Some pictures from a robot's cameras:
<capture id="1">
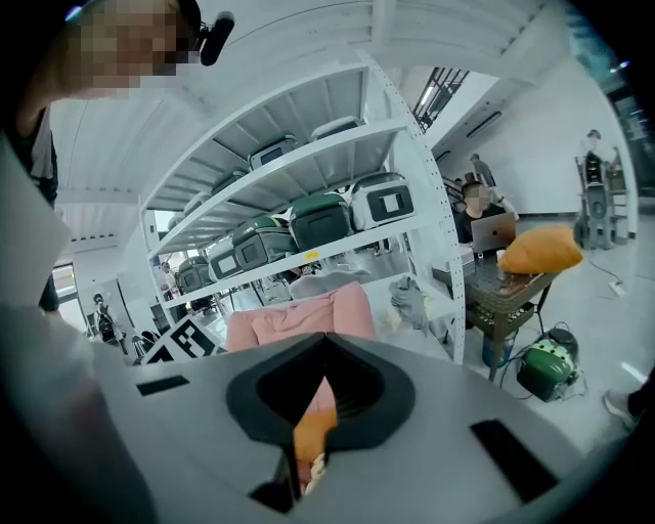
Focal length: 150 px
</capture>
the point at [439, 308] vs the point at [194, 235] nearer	The point at [439, 308].
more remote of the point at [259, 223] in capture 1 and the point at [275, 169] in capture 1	The point at [259, 223] in capture 1.
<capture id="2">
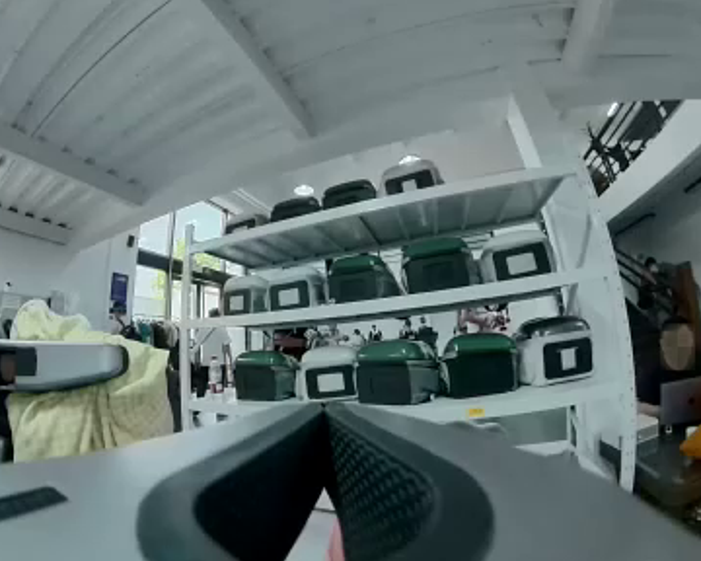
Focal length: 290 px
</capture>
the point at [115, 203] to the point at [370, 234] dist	121 inches.
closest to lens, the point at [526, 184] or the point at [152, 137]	The point at [526, 184].
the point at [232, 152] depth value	87 inches.
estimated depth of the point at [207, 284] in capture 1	37 inches.
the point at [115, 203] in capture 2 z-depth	108 inches.
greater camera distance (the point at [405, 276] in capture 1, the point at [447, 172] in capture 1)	The point at [447, 172] in capture 1.
